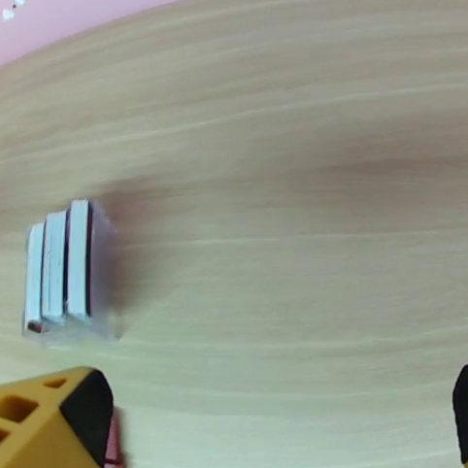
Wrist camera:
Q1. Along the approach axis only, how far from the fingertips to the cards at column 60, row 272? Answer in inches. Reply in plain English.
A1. Approx. 6.3 inches.

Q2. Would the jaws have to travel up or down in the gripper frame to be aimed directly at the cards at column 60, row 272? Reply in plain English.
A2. It's down.

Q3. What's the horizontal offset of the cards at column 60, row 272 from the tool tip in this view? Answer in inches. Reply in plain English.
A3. Should be 6.6 inches to the left.

